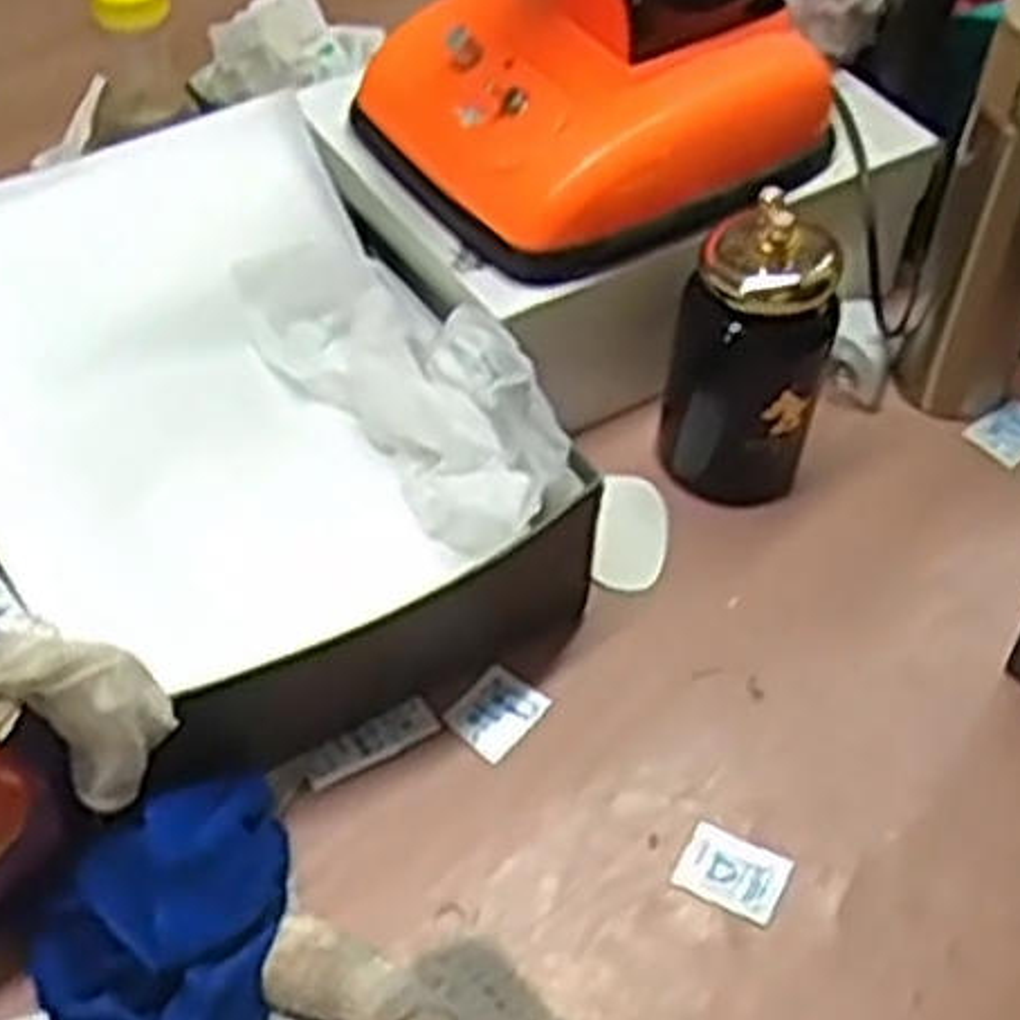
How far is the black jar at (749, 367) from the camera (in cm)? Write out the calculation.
Edges: (781, 192), (710, 503)
Physical size: about 16.2 cm
Size in the image = sqrt((781 - 710)^2 + (503 - 192)^2) = 319 px
Focal length: about 1610 px
Distance from the camera = focal length * physical size / size in the image = 1610 * 16.2 / 319 = 81.8 cm
